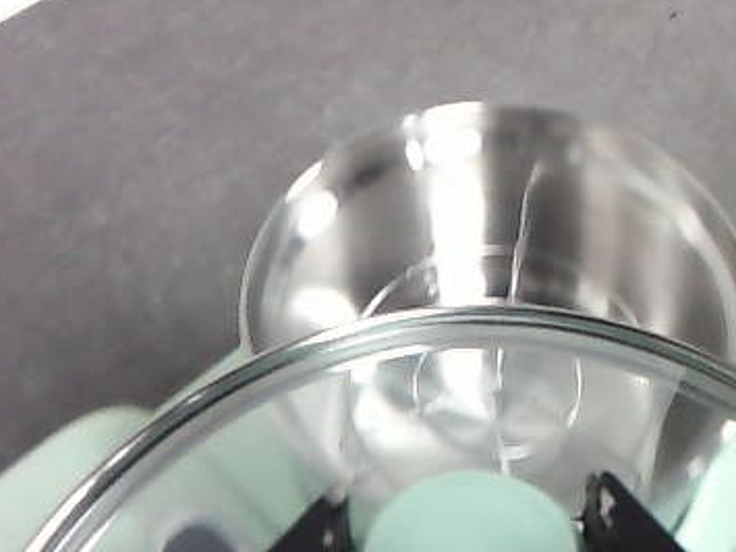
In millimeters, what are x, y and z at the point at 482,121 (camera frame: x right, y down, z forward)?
(39, -53, 323)

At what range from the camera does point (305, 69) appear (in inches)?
21.36

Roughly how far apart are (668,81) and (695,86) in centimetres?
1.5

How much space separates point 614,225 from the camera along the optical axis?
0.32m

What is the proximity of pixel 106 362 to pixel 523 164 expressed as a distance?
0.22m

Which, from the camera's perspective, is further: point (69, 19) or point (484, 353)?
point (69, 19)

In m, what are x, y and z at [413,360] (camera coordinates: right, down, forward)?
(0.010, 0.018, 0.201)

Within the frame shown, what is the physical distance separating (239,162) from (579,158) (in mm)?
234

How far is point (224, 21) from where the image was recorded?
0.57 metres

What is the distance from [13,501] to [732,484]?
0.24 m

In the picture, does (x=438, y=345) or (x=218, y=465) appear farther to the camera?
(x=218, y=465)

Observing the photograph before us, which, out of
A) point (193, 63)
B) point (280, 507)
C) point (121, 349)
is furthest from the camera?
point (193, 63)

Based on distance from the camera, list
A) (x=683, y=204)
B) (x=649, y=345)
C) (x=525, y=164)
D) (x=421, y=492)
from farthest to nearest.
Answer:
(x=525, y=164)
(x=683, y=204)
(x=649, y=345)
(x=421, y=492)

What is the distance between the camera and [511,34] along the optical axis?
0.55m

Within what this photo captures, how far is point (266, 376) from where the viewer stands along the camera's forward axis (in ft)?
0.60

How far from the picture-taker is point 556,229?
336 mm

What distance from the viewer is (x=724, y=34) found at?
53.0cm

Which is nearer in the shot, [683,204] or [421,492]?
[421,492]

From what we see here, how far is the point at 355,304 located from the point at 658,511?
153mm

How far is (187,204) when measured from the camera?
1.618 feet

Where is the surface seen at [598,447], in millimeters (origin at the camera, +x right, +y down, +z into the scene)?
(50, 37, 199)

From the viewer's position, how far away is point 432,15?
55.9 cm
